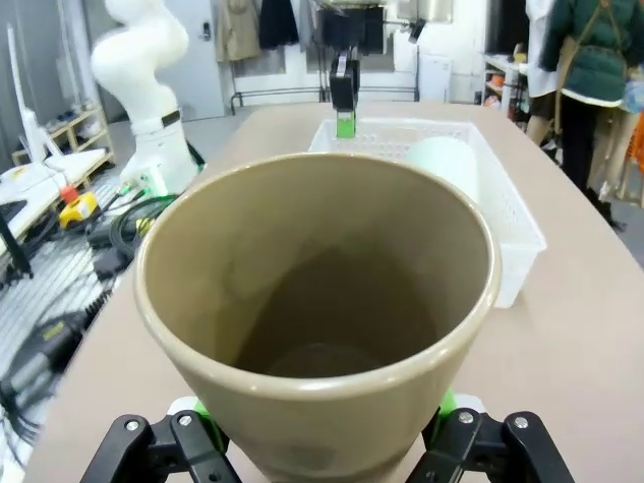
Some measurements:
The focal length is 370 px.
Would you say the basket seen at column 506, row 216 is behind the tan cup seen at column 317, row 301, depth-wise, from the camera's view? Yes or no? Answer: Yes.
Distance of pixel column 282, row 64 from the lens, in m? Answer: 3.512 m.
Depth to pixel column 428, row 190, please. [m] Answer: 0.099 m.
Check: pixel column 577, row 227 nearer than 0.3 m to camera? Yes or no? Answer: No.
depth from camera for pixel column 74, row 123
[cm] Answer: 238.2 cm.
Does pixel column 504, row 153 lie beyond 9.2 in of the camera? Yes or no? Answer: Yes.
